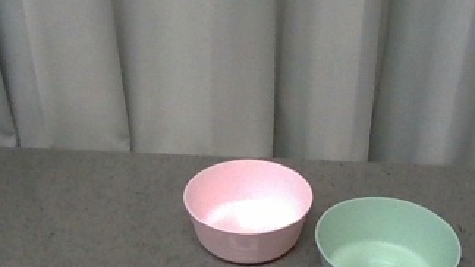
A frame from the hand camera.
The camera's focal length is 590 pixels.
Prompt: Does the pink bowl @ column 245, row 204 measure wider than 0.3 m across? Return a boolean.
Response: false

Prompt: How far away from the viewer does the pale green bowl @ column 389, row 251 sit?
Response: 54.0 cm

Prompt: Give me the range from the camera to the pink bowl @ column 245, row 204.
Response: 60.5 cm

